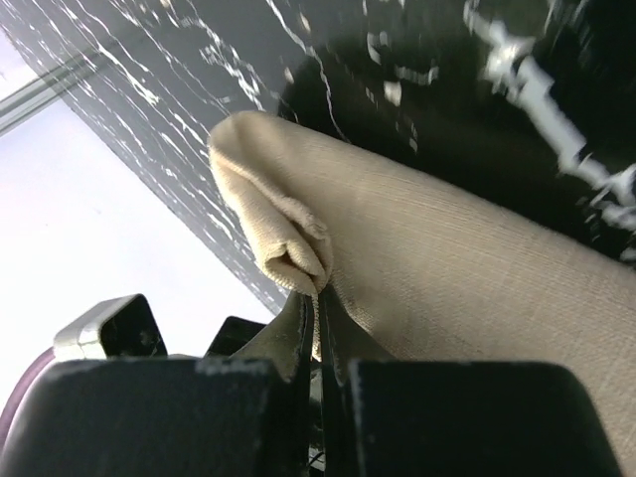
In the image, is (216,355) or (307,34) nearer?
(307,34)

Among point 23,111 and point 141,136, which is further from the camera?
point 23,111

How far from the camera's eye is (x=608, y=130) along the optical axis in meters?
0.080

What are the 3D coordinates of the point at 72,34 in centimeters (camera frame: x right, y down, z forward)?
(-20.3, -16.9, 31.2)

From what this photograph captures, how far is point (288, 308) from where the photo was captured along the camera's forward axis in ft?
0.381

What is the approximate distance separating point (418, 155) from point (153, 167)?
1.431 ft

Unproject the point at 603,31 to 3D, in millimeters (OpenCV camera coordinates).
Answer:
(51, -38, 69)

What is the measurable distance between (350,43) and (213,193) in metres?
0.272

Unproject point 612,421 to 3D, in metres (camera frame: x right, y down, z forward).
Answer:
(0.074, 0.045, 0.097)

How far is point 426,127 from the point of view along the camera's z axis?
11.6cm

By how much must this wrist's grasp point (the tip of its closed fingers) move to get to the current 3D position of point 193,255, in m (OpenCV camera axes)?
(-0.233, 0.005, 0.561)

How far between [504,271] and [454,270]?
13 mm

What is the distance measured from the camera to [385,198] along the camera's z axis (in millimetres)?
124

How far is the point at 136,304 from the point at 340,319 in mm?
134

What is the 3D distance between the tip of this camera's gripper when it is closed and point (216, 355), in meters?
0.081

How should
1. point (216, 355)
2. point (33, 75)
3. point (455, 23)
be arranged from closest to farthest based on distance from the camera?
point (455, 23)
point (216, 355)
point (33, 75)

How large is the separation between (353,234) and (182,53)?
0.455ft

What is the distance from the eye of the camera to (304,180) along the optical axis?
13.8 cm

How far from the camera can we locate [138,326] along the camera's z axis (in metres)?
0.193

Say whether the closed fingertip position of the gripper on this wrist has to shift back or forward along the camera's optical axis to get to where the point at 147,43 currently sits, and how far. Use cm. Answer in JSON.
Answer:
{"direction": "forward", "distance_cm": 6.8}

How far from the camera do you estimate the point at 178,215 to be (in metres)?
0.639

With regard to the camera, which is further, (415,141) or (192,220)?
(192,220)

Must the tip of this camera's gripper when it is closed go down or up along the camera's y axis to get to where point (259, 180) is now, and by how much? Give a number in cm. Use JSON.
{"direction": "up", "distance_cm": 4.2}

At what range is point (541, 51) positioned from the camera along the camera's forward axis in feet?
0.257

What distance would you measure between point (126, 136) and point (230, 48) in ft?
1.217

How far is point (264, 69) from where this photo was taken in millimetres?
153

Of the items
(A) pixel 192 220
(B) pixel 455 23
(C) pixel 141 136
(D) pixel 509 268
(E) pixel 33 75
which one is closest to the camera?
(B) pixel 455 23
